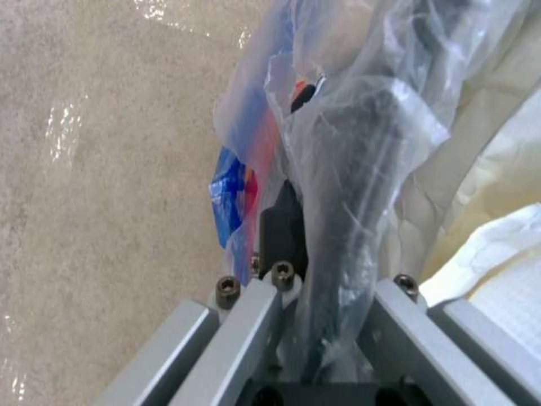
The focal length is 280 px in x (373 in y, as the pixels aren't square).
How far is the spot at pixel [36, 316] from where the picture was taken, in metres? about 0.370m
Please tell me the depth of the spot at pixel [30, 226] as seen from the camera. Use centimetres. about 37.8cm
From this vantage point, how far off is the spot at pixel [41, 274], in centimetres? about 37.6cm
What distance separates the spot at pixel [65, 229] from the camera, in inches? about 15.2in
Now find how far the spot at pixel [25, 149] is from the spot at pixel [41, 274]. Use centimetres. about 13.5cm
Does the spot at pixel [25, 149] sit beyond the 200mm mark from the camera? yes
